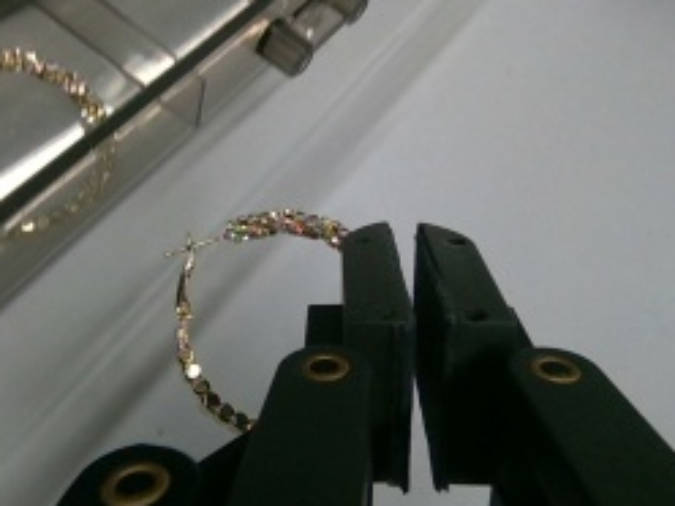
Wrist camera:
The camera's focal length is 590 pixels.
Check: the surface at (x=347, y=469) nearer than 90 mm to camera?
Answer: Yes.
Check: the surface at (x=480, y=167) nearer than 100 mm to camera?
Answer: No.
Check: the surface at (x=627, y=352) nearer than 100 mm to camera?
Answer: No.
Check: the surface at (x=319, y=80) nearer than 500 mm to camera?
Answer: Yes.
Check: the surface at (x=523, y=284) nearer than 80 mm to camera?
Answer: No.
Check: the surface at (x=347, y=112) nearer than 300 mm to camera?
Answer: Yes.
